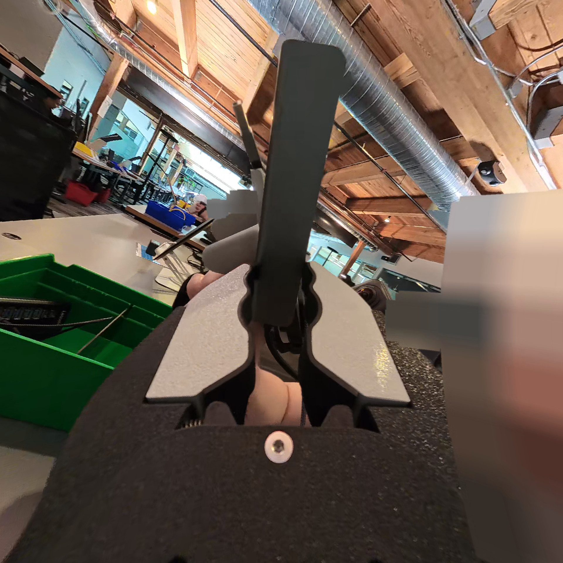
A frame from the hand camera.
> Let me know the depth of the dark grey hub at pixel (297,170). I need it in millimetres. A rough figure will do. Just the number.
111
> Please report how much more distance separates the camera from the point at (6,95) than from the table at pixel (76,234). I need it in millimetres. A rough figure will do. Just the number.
161
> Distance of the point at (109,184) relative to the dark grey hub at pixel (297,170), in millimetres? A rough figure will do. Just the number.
5960
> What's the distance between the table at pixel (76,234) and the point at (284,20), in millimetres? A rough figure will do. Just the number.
2286
